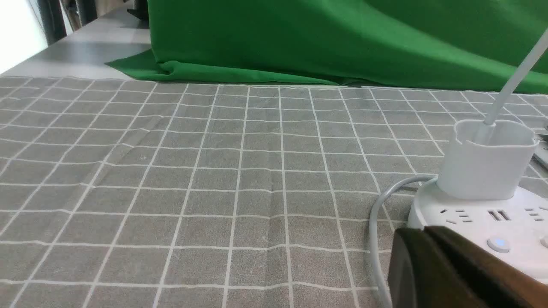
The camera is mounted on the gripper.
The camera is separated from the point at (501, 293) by 8.2cm.
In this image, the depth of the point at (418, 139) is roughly 48.8cm.
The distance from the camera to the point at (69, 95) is 56.0cm.
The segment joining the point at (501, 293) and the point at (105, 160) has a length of 41.4cm.
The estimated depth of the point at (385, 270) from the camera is 30.9cm.
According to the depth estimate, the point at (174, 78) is 61.6cm from the camera.
